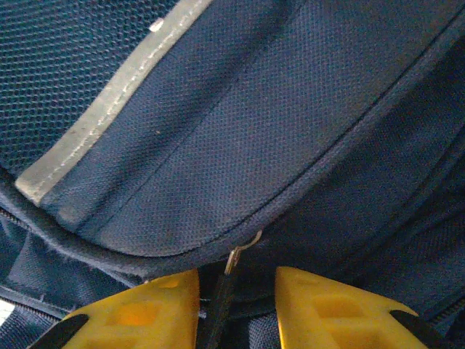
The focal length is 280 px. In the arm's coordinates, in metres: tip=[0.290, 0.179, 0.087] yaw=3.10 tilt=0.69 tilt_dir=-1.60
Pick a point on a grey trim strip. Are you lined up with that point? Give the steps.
Grey trim strip: pixel (109, 102)
Going straight down, the gripper lands at: (238, 282)
Gap right in the picture ≈ -0.034 m
Gap up in the picture ≈ 0.051 m
Picture right, in the arm's axes = (cos(yaw), sin(yaw)) = (cos(3.10), sin(3.10)) = (-0.999, 0.042)
Picture up, in the arm's axes = (-sin(yaw), cos(yaw)) = (-0.042, -0.999)
Move = gap right × picture right + gap up × picture up = -0.034 × (-0.999, 0.042) + 0.051 × (-0.042, -0.999) = (0.032, -0.052) m
Target = tip + move = (0.290, 0.179) + (0.032, -0.052) = (0.322, 0.127) m
Distance to move = √(0.032² + (-0.052)²) = 0.061 m
Lined up (within 0.02 m)? 0.061 ≥ 0.02, so no
